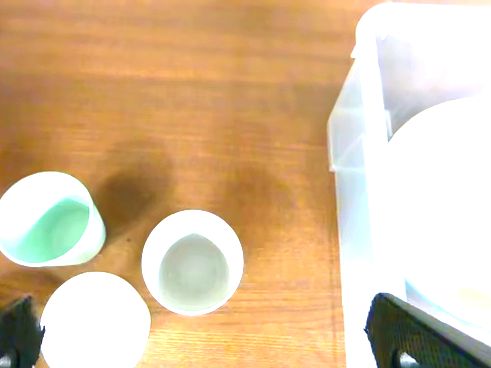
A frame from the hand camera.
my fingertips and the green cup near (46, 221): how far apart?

28.7 centimeters.

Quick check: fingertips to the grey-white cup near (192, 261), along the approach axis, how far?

20.5 centimeters.

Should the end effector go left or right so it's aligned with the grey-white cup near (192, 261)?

Left.

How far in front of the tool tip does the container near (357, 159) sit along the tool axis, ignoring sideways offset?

18.5 centimeters.

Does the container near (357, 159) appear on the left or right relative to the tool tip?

Right.

